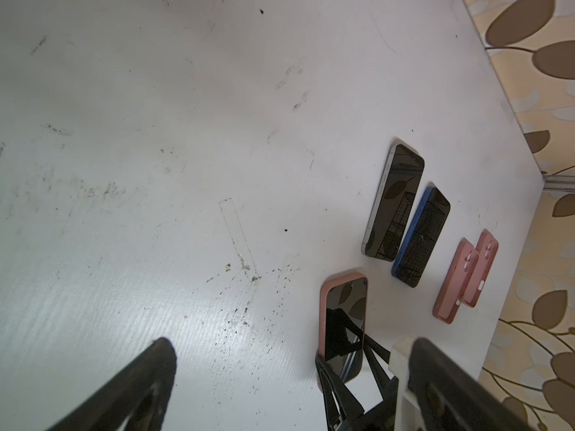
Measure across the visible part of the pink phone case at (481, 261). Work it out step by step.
Actual size: about 15.5 cm
Opposite edges: (466, 304), (491, 234)
Size in pixels = sqrt((491 - 466)^2 + (304 - 234)^2) = 74 px
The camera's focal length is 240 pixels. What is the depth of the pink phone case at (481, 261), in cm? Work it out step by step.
Depth = focal length * actual size / size in pixels = 240 * 15.5 / 74 = 50.3 cm
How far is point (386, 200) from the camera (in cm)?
32.1
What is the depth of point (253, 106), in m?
0.217
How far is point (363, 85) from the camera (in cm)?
28.0
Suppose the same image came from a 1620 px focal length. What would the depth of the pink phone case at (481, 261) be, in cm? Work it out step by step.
Depth = focal length * actual size / size in pixels = 1620 * 15.5 / 74 = 339.3 cm
